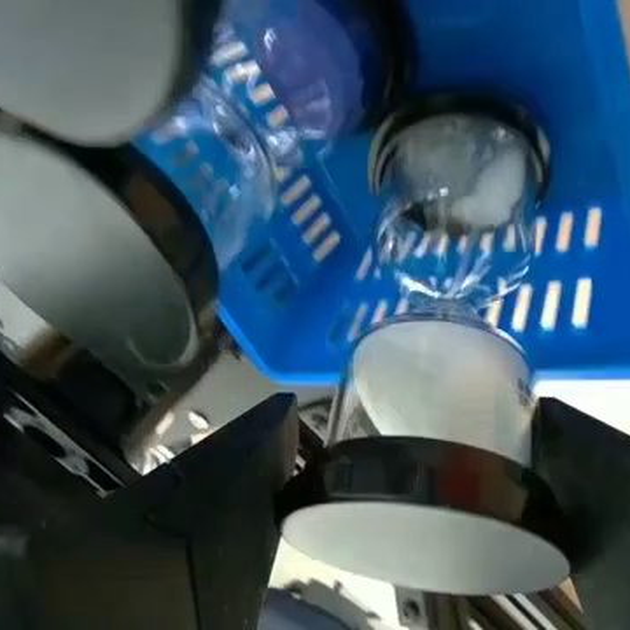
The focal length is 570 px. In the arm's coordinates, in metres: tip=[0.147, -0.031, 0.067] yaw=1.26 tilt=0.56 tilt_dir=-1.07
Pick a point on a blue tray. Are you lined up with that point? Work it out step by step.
Blue tray: pixel (525, 51)
Where the gripper would land: (411, 419)
Error right in the picture ≈ -0.003 m
Error up in the picture ≈ 0.044 m
Picture right, in the arm's axes = (cos(yaw), sin(yaw)) = (cos(1.26), sin(1.26)) = (0.306, 0.952)
Picture up, in the arm's axes = (-sin(yaw), cos(yaw)) = (-0.952, 0.306)
Move = error right × picture right + error up × picture up = -0.003 × (0.306, 0.952) + 0.044 × (-0.952, 0.306) = (-0.043, 0.011) m
Target = tip + move = (0.147, -0.031) + (-0.043, 0.011) = (0.104, -0.020) m
Length of the move = √((-0.043)² + 0.011²) = 0.044 m
Lined up (within 0.02 m)? 0.044 ≥ 0.02, so no
